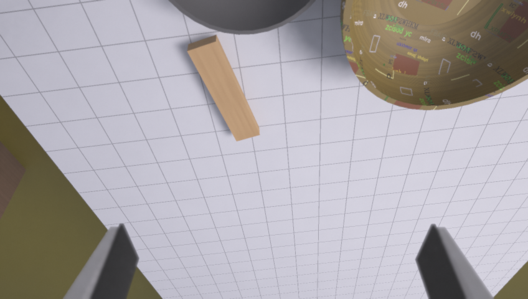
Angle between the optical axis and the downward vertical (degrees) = 46
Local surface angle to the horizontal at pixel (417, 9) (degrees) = 0
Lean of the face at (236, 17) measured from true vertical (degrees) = 34
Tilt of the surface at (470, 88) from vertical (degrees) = 10
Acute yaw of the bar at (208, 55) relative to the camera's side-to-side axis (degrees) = 72
